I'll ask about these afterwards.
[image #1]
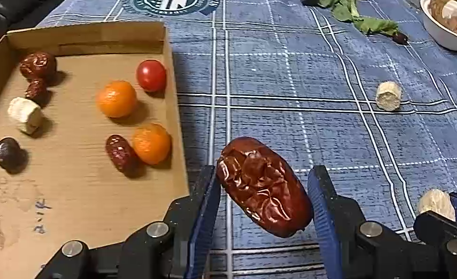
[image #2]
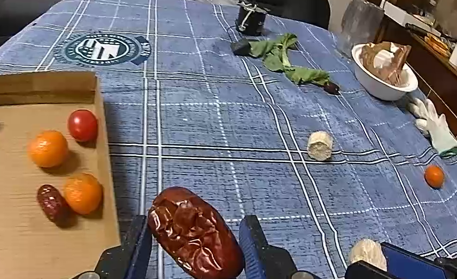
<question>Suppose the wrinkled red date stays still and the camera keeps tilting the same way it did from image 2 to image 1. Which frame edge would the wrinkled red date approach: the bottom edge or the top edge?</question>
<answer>the top edge</answer>
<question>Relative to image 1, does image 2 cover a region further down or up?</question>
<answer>up</answer>
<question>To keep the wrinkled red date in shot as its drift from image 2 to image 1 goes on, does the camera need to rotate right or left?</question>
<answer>right</answer>
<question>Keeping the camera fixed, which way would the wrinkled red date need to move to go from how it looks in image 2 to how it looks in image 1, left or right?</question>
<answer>right</answer>
